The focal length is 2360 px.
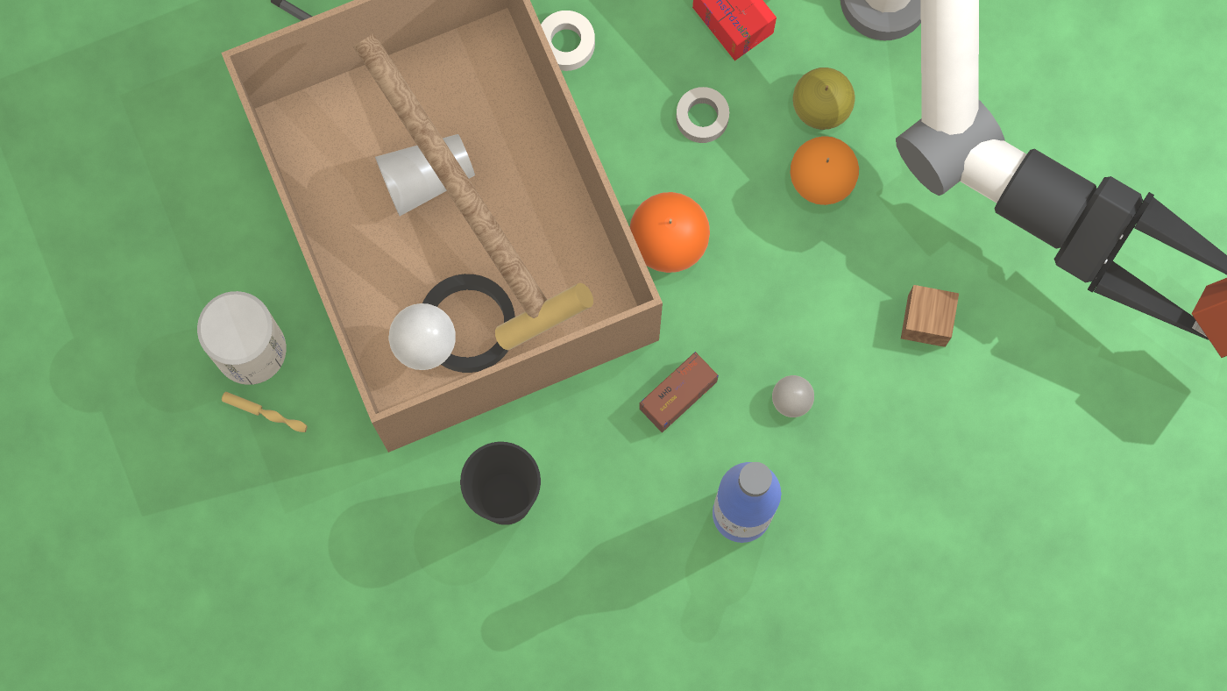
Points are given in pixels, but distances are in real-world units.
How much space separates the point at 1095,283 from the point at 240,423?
868 millimetres

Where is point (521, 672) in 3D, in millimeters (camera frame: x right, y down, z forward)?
(-92, 326, 2354)

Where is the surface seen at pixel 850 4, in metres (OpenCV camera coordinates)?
(0.248, -0.356, 2.465)

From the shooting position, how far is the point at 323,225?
2447 mm

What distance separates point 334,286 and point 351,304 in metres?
0.03

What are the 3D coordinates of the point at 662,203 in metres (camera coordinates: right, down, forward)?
(0.049, -0.144, 2.383)

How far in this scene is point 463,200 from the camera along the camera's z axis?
2.32 metres

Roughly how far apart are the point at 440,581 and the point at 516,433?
0.17 metres

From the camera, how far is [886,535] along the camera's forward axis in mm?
2383

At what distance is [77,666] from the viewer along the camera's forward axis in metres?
2.35

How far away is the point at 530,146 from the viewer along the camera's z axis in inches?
97.06

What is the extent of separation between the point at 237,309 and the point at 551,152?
0.38 m

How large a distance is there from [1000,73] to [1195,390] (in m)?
0.39

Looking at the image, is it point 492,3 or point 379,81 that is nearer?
point 379,81

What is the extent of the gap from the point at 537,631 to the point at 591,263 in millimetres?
383

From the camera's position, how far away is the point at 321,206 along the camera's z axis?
2.45 m

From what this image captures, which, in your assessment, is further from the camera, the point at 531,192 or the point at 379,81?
the point at 531,192

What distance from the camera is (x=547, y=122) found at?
2471 millimetres

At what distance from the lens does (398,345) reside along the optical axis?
234.0 centimetres

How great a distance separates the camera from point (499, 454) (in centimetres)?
232.2
